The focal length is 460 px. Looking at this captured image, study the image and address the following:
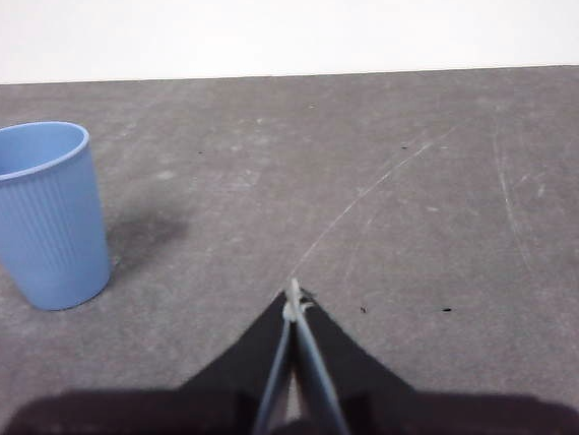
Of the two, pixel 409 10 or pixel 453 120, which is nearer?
pixel 453 120

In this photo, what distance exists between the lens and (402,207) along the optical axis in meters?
0.39

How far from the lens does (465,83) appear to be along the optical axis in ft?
2.10

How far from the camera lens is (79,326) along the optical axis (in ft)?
0.98

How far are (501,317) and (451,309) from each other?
0.03m

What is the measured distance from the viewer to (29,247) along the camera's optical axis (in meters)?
0.28

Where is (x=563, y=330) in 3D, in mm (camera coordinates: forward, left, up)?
(272, -163, -67)

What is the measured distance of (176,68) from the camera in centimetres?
71.6

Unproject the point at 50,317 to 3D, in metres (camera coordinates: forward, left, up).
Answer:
(0.306, 0.158, -0.066)

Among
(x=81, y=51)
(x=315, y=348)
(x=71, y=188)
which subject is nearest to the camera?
(x=315, y=348)

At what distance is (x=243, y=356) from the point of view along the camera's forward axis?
9.1cm

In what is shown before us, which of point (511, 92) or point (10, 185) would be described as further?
point (511, 92)

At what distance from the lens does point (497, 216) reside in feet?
1.22

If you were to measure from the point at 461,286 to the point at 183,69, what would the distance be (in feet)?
1.86

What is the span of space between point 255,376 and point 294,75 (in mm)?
676

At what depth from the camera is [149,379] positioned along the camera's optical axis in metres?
0.26

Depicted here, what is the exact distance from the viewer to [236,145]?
513 mm

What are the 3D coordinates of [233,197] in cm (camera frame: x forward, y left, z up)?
(42.0, 5.2, 1.8)

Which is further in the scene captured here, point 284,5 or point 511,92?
point 284,5

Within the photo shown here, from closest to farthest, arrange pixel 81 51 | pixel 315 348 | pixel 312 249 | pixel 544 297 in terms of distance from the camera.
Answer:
1. pixel 315 348
2. pixel 544 297
3. pixel 312 249
4. pixel 81 51

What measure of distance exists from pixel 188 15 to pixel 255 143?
0.28m

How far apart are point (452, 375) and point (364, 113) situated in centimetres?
38.7

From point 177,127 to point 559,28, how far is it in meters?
0.55
